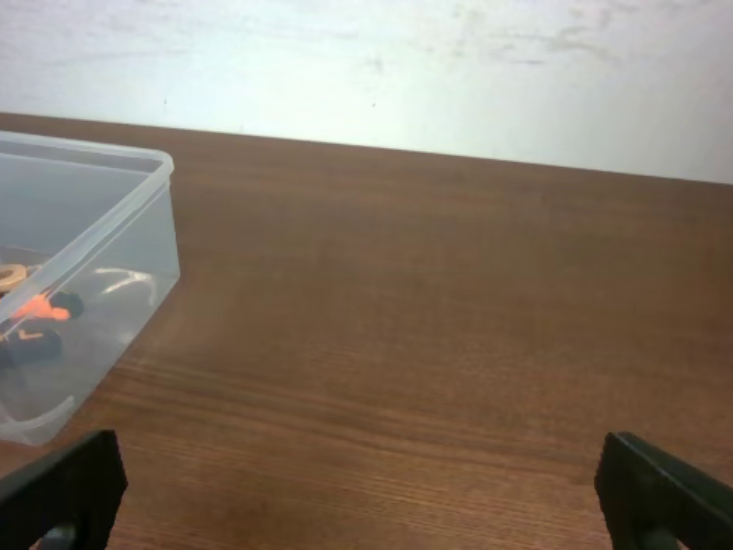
(1) If the gripper moves 7 in in the direction it points, is it still short of the container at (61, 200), or not? Format: JSON
Solution: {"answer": true}
(2) How much do the fingers need to go left or right to get in line with the container (inches)? Format: JSON Positive means right.
Solution: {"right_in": -9}
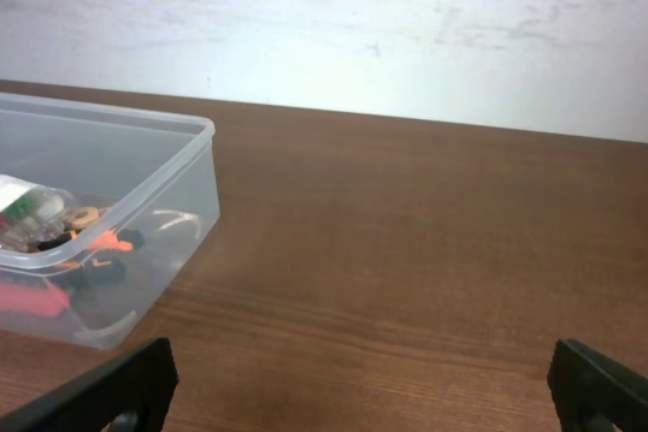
(3) If the gripper moves 6 in in the direction it points, is it still short of the container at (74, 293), or not? Format: JSON
Solution: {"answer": false}
(4) How much do the fingers need to go left or right to get in line with the container (inches)? Format: JSON Count right as positive.
Solution: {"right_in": -7}
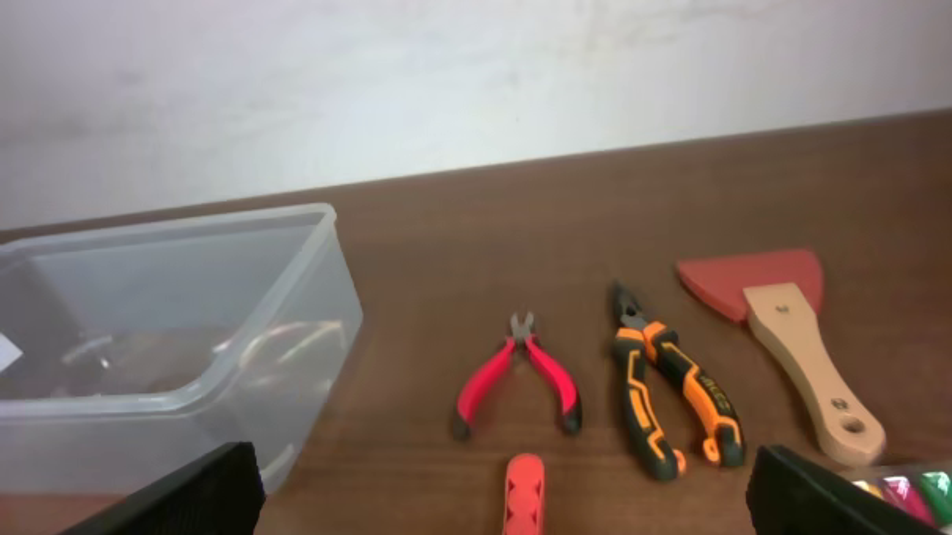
(5) If the gripper moves 5.8 in in the direction it points, is it still short of the red blade, or not? Format: JSON
Solution: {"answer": true}
(6) How much do the fingers need to go left or right to get in line with the tan-handled implement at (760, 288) (inches)? Format: JSON Positive means right.
Solution: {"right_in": 7}
